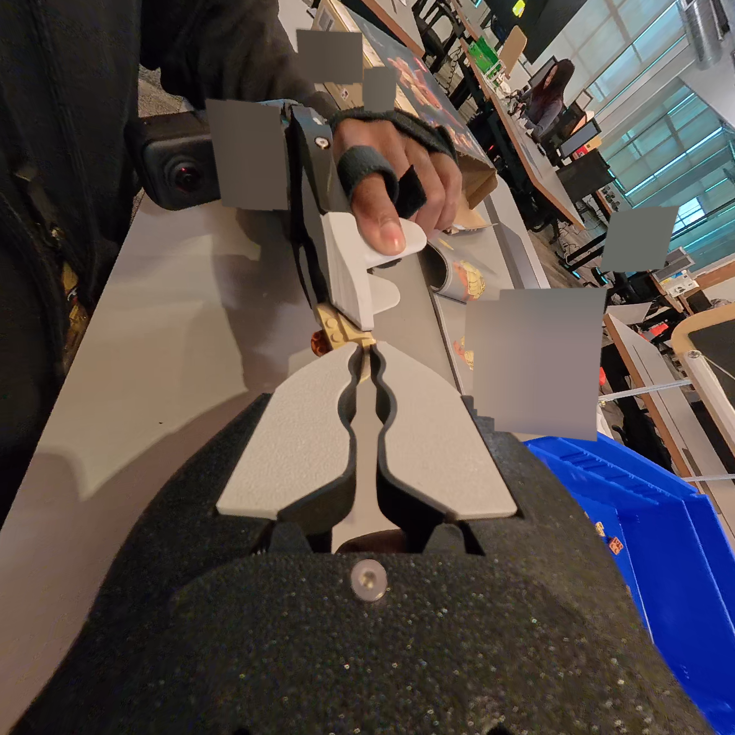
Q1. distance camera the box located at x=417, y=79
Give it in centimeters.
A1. Its depth is about 53.5 centimeters.

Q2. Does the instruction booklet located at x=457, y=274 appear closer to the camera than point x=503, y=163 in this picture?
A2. Yes

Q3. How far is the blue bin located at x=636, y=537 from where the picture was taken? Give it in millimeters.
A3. 420 millimeters or so.

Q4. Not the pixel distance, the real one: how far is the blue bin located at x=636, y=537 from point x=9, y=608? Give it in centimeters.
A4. 60.5 centimeters

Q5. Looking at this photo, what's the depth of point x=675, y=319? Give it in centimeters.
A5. The depth is 402.3 centimeters.

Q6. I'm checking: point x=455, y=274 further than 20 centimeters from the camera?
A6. Yes

